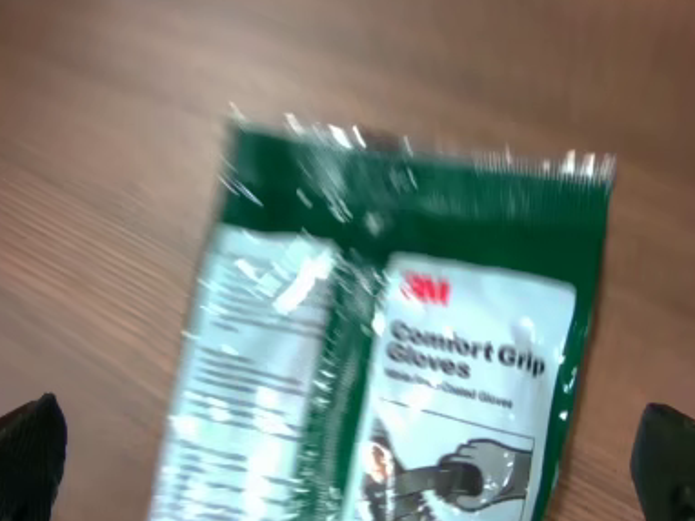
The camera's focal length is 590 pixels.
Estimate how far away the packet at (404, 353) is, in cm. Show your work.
True size ~ 13.6 cm
Endpoints: (189, 323), (576, 377)
Apparent size = sqrt((576 - 189)**2 + (377 - 323)**2) = 391 px
Distance from the camera = focal length * true size / apparent size = 590 * 13.6 / 391 = 20.5 cm
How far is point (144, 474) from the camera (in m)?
0.23
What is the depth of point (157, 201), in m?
0.25
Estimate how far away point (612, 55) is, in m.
0.21
